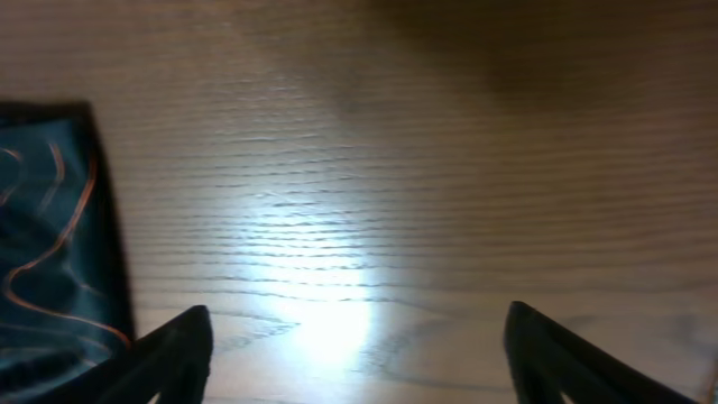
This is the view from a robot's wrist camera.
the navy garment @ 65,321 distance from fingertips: 19.4cm
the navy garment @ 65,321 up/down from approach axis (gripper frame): down: 7.3cm
